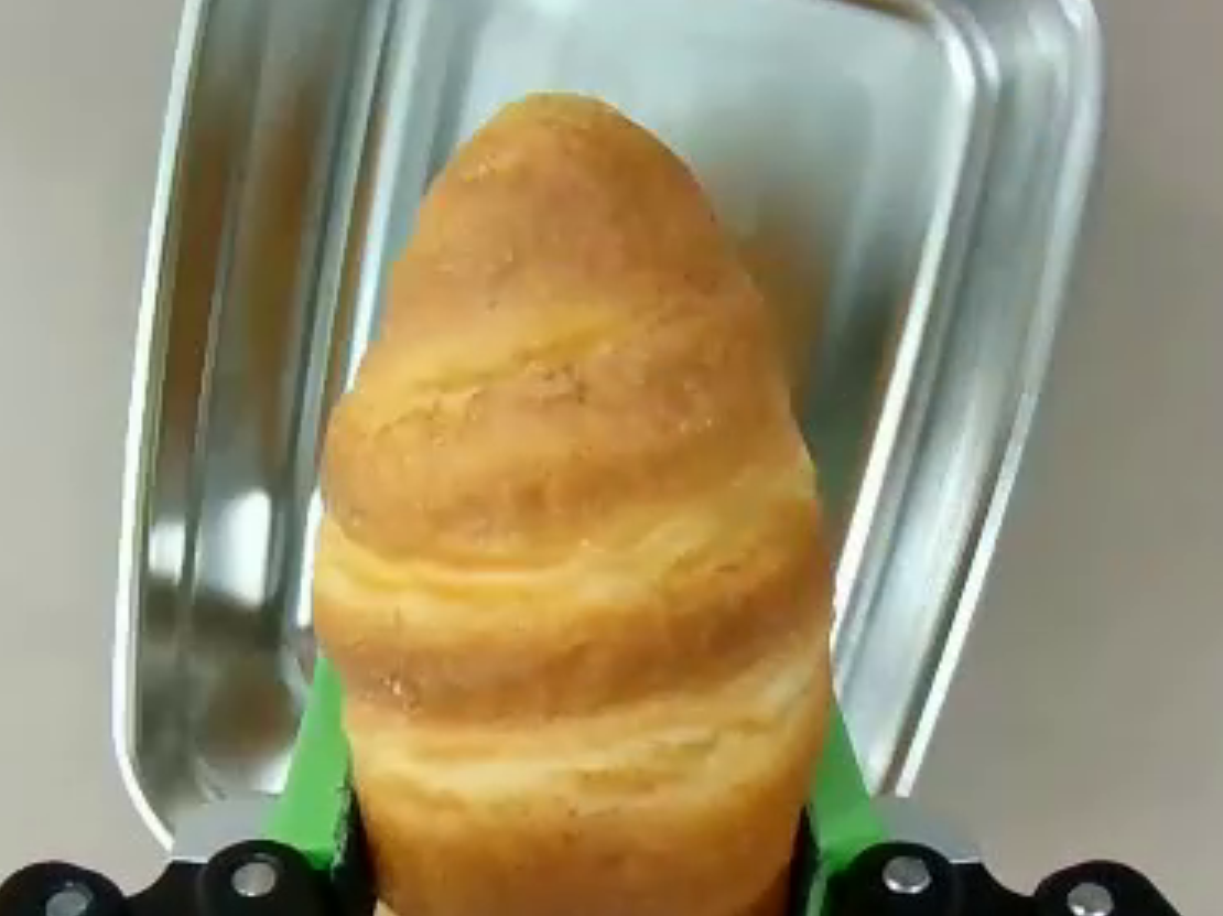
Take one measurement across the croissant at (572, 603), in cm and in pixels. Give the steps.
Real size ≈ 5.0 cm
Edges: (315, 603), (831, 603)
Size in pixels = 831 − 315 = 516 px
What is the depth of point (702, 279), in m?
0.110
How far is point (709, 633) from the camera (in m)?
0.103
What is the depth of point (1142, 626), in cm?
20.2
